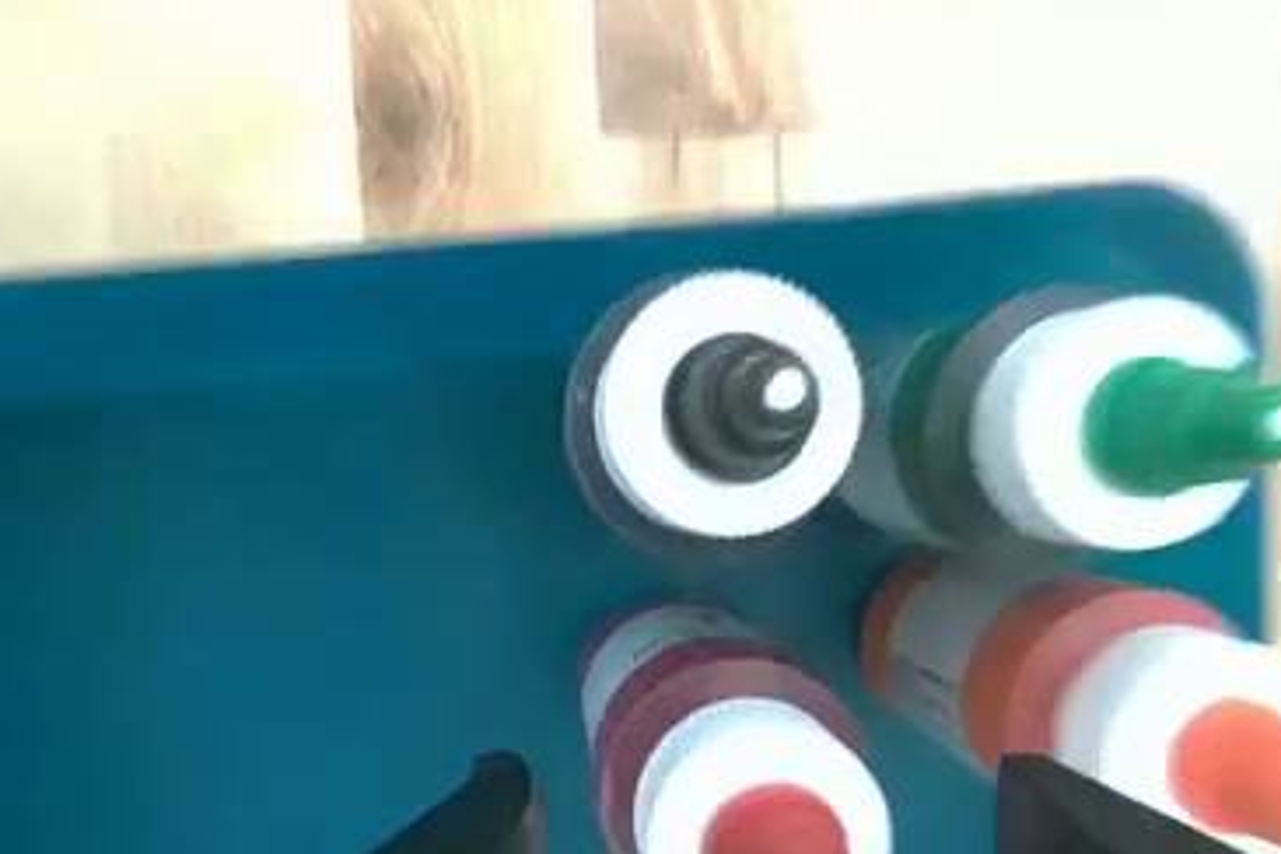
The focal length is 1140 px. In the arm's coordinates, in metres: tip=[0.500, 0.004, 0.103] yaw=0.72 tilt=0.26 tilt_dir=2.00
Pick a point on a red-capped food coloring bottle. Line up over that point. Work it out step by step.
Red-capped food coloring bottle: at (743, 806)
Going straight down, the gripper lands at: (756, 766)
Offset right in the picture ≈ -0.002 m
Offset up in the picture ≈ -0.004 m
Picture right, in the arm's axes = (cos(yaw), sin(yaw)) = (cos(0.72), sin(0.72)) = (0.752, 0.659)
Picture up, in the arm's axes = (-sin(yaw), cos(yaw)) = (-0.659, 0.752)
Move = offset right × picture right + offset up × picture up = -0.002 × (0.752, 0.659) + (-0.004) × (-0.659, 0.752) = (0.001, -0.004) m
Goal = tip + move = (0.500, 0.004) + (0.001, -0.004) = (0.501, 0.000) m
Distance to move = √(0.001² + (-0.004)²) = 0.004 m
Already lined up (within 0.02 m)? 0.004 < 0.02, so yes
